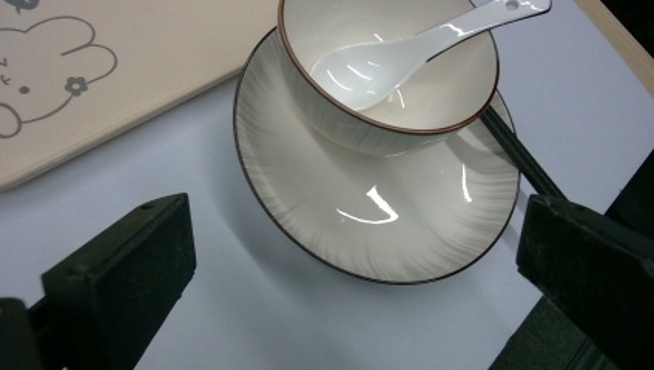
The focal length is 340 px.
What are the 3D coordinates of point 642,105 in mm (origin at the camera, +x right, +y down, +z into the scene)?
(297, -74, 313)

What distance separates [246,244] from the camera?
18.6 cm

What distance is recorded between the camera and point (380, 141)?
0.507 ft

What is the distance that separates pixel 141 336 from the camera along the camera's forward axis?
6.8 centimetres

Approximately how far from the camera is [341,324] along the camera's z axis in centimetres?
18.6

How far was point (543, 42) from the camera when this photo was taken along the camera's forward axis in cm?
30.6

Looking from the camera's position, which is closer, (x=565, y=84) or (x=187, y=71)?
(x=187, y=71)

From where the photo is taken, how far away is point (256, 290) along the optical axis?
0.180m

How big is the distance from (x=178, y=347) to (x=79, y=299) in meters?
0.128

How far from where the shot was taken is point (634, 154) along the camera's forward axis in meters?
0.290

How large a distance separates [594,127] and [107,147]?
370 millimetres

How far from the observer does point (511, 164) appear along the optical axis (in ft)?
0.718

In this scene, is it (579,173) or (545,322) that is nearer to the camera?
(545,322)

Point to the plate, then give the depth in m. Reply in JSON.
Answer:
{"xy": [370, 208], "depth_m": 0.205}

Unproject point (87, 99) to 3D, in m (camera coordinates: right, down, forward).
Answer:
(-0.134, -0.048, 0.187)

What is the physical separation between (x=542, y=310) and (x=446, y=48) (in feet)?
0.584

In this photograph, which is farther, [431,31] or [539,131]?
[539,131]

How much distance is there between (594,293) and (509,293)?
169 millimetres
